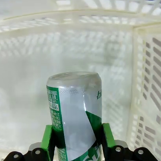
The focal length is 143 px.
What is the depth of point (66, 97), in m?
0.114
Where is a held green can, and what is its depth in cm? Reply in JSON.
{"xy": [76, 130], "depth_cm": 12.0}
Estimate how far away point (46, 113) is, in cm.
23.5
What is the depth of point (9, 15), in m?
0.096
